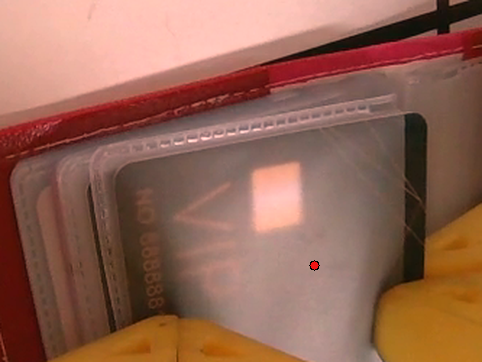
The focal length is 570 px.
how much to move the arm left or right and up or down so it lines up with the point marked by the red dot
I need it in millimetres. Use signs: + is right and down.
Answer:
(+25, -6)
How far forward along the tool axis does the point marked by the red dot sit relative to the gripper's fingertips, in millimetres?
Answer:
13
